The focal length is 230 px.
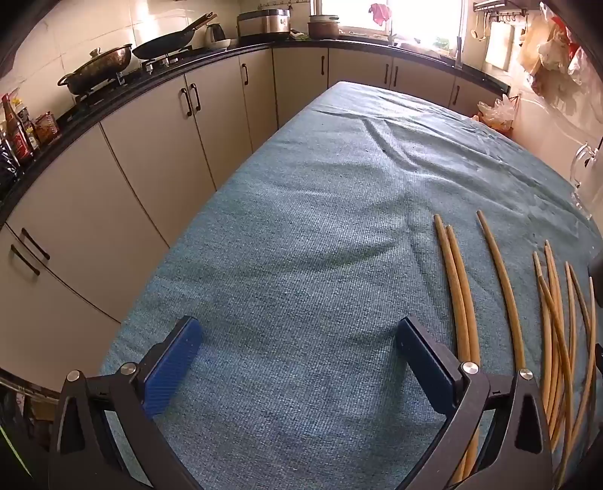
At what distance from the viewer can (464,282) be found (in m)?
0.115

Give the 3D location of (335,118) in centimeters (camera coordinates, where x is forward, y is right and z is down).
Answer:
(24.7, 4.3, -16.1)

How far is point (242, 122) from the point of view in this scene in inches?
43.38

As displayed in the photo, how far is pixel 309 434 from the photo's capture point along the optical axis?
7.7 centimetres

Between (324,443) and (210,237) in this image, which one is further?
(210,237)

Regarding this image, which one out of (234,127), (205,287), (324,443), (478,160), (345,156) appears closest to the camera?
(324,443)

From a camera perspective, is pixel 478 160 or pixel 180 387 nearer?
pixel 180 387

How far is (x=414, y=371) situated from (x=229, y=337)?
0.285 feet

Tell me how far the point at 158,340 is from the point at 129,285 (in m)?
0.858

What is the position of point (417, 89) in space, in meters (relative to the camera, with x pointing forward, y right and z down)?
(0.941, 0.660, -0.909)

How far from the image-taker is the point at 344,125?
0.773 feet

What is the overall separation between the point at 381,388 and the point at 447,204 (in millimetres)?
151

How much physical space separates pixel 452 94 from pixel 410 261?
1.386 metres

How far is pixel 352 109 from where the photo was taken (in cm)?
27.3

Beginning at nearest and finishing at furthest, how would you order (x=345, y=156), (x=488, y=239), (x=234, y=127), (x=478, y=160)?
(x=488, y=239) < (x=345, y=156) < (x=478, y=160) < (x=234, y=127)

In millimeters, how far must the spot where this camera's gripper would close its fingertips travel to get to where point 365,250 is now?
53

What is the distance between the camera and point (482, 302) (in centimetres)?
11.2

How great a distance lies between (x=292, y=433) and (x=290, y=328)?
51 mm

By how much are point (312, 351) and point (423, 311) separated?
0.064 metres

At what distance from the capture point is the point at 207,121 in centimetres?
85.0

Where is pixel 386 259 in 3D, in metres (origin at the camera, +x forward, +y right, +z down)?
(0.131, 0.051, 0.005)

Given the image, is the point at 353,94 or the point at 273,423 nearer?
the point at 273,423

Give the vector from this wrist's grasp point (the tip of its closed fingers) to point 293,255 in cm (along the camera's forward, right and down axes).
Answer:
(0.0, -0.3, -3.3)

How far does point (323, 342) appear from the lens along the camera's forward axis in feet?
0.338

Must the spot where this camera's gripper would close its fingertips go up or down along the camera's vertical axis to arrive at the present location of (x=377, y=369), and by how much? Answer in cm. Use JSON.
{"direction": "down", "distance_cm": 2.1}

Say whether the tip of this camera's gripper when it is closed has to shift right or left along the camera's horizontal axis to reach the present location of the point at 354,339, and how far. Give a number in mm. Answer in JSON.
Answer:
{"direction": "right", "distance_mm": 27}

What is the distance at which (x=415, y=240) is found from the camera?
0.458ft
